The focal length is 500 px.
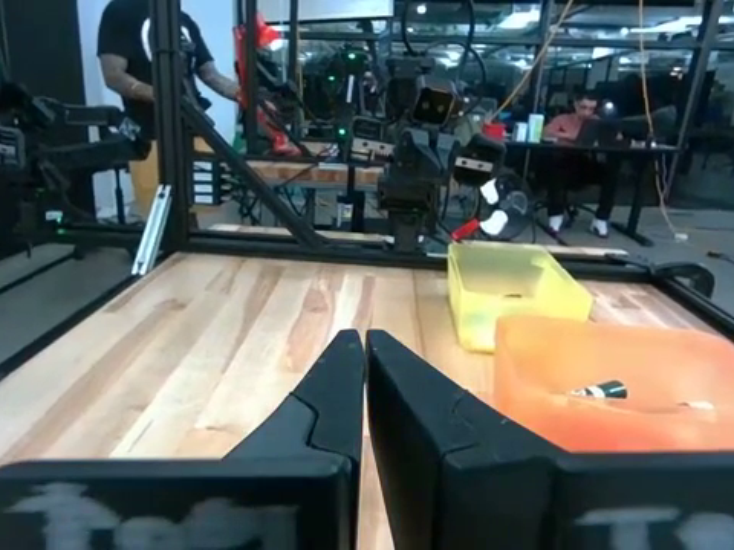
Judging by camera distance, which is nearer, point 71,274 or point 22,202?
point 22,202

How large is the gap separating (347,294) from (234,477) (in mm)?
622

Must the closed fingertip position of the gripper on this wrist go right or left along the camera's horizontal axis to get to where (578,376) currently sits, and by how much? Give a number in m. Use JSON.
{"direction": "right", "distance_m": 0.186}

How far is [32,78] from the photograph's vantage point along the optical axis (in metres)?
2.962

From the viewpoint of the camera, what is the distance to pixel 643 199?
4691mm

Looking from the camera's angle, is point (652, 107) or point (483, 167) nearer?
point (483, 167)

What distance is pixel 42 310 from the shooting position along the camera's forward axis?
2.514 metres

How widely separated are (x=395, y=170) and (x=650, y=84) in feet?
15.203

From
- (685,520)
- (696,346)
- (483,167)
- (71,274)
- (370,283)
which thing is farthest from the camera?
(71,274)

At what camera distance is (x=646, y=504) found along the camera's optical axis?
3.8cm

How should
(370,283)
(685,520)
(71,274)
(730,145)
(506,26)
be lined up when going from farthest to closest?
(730,145), (506,26), (71,274), (370,283), (685,520)

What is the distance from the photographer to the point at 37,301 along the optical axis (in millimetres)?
2614

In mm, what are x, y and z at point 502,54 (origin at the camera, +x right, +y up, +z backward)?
(1099, 1815, -4167)

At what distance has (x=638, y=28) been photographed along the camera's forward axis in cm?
413.2

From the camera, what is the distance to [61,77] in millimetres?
3198

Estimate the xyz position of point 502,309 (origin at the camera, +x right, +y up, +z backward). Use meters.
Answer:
(0.134, -0.034, -0.515)

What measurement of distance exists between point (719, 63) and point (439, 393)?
5.473 meters

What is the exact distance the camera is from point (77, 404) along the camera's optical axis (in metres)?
0.385

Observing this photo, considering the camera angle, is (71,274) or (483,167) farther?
(71,274)

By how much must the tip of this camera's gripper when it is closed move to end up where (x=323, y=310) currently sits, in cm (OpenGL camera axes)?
(-5.4, -2.5, -48.7)

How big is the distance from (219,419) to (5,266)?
11.563ft

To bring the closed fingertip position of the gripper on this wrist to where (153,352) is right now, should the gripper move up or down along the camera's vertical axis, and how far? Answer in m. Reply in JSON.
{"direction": "down", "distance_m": 0.058}

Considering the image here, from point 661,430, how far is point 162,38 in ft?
2.402

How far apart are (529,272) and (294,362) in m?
0.362

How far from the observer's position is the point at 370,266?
0.763m

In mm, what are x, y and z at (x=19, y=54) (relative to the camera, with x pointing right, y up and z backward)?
(-2139, 1362, -2846)

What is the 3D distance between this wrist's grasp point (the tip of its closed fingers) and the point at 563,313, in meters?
0.449
